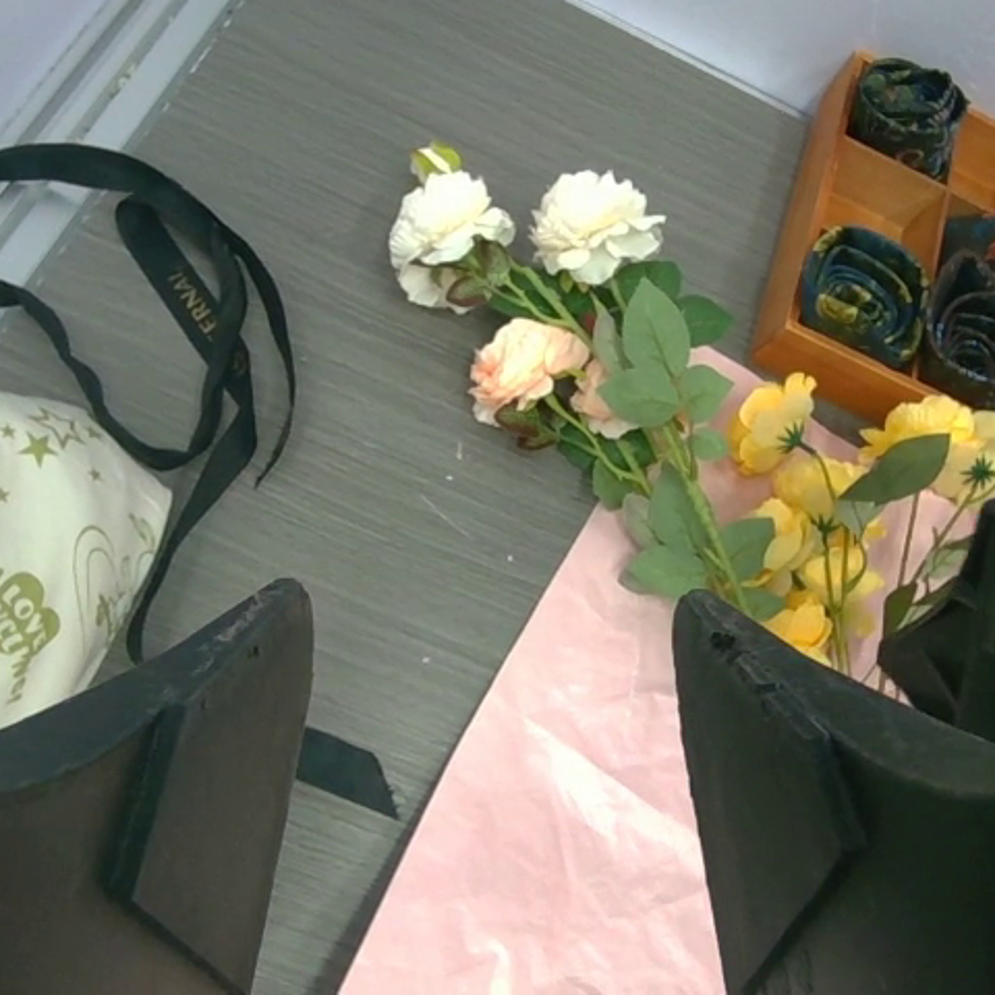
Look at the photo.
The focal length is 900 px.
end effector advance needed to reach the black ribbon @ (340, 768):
9.7 cm
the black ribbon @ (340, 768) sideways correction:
7.5 cm left
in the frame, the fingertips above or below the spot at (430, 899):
above
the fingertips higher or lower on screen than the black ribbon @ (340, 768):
higher
